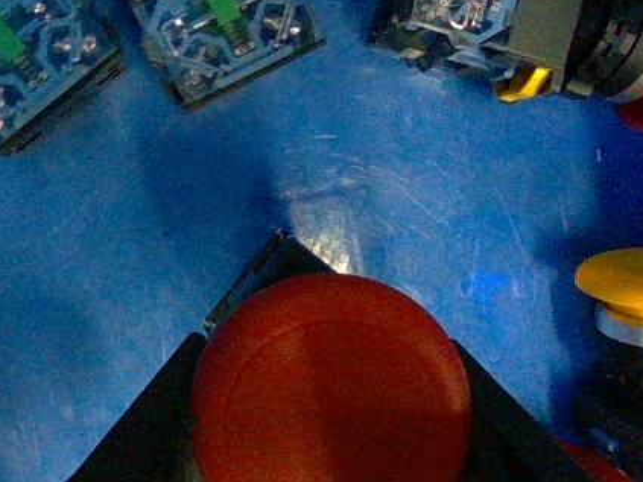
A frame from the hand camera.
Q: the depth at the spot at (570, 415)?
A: 0.181 m
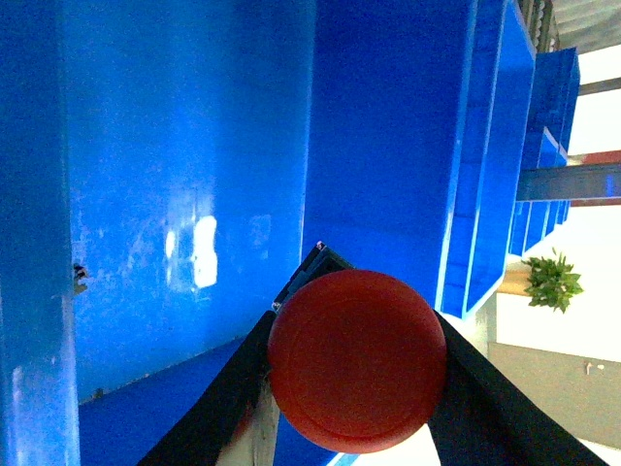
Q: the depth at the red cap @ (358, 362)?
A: 0.077 m
